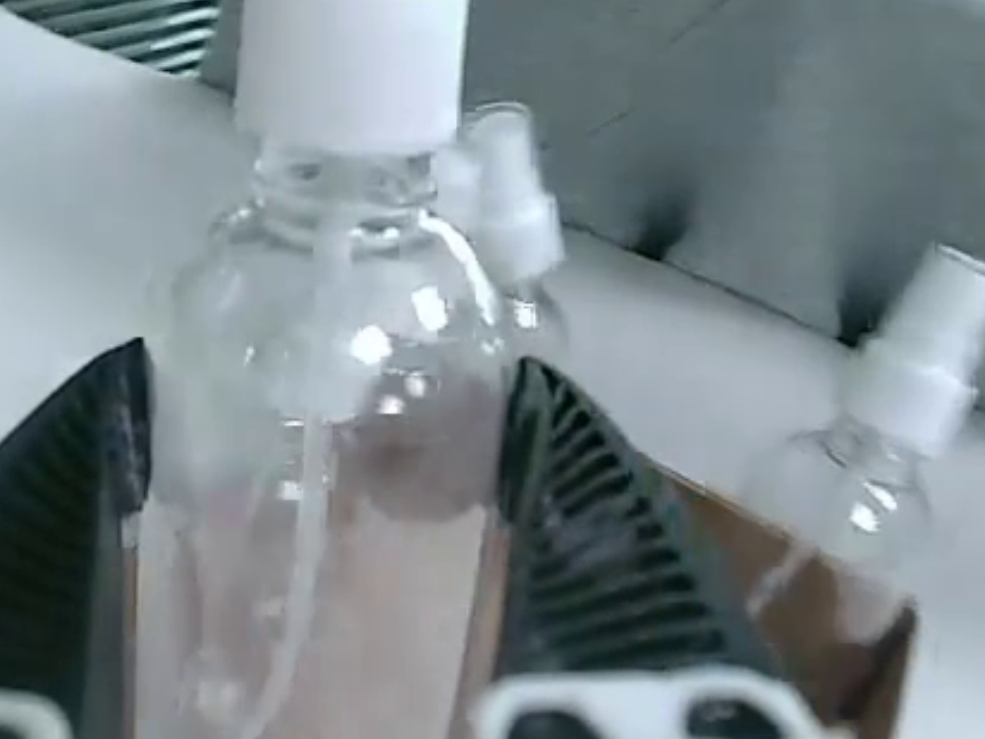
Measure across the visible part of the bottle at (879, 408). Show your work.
Physical span ≈ 7.6 cm
Edges: (818, 553), (948, 250)
Span in the image = √((948 − 818)² + (553 − 250)²) = 330 px
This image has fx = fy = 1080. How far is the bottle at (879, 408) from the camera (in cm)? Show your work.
Distance = focal length × physical span / span in the image = 1080 × 7.6 / 330 = 24.9 cm
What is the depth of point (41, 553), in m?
0.095
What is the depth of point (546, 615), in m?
0.090
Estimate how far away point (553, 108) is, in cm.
46.5
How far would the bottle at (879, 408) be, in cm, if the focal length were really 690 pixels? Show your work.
Distance = focal length × physical span / span in the image = 690 × 7.6 / 330 = 15.9 cm
